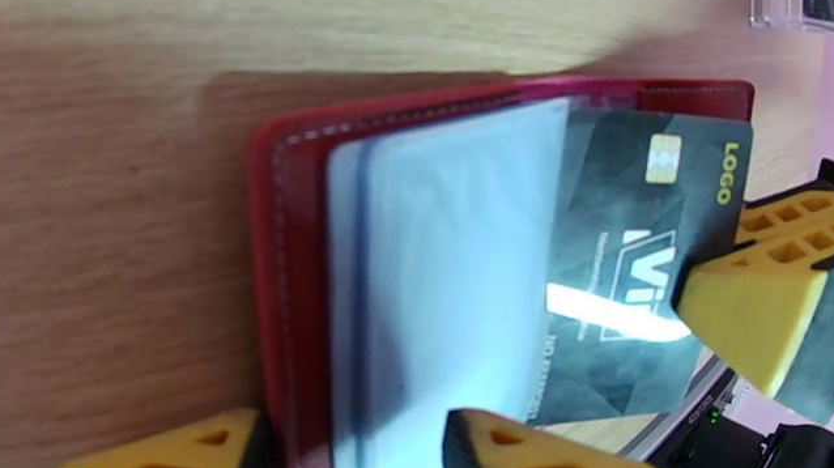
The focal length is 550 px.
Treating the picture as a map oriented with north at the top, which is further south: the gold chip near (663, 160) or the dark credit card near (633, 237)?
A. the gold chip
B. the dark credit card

B

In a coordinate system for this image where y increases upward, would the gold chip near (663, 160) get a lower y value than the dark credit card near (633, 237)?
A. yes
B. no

B

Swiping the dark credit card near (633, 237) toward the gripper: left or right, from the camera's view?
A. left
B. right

A

